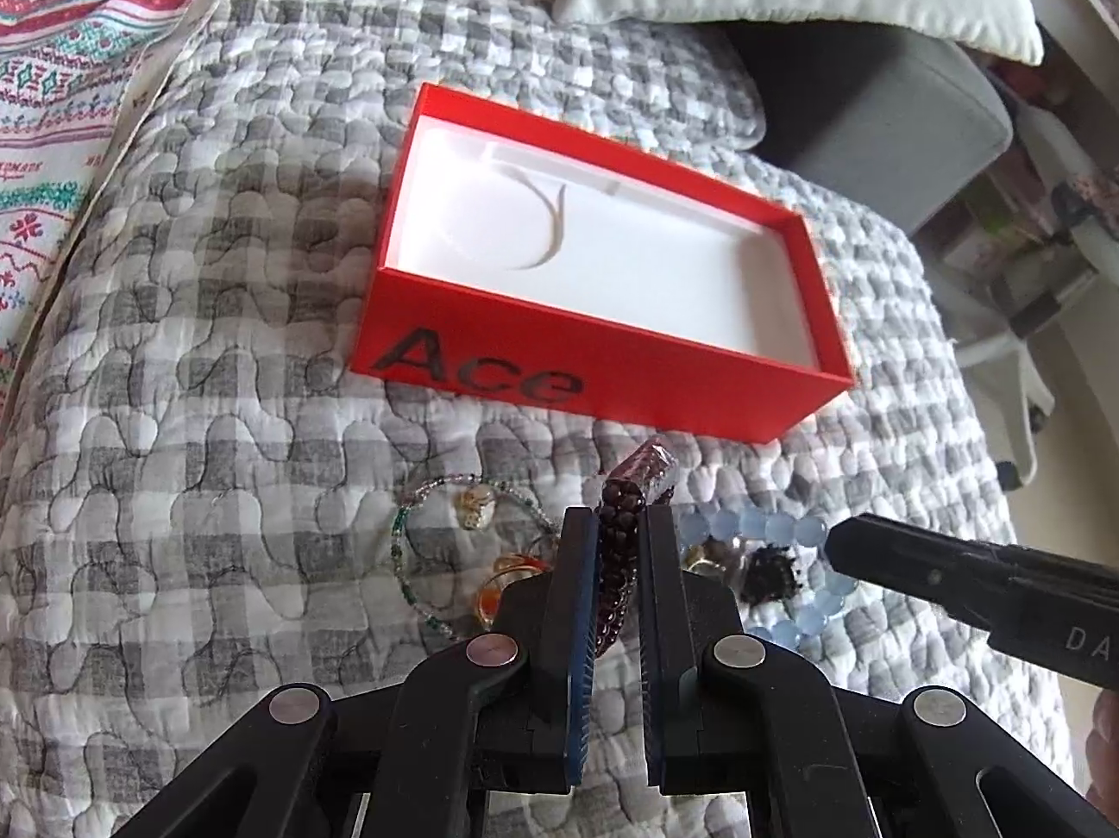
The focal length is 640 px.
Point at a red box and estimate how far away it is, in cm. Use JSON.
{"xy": [531, 236], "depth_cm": 23.2}
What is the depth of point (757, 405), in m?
0.25
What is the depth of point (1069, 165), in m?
0.79
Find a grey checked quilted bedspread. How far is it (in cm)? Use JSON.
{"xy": [185, 544], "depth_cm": 14.7}
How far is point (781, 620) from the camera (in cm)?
22.9
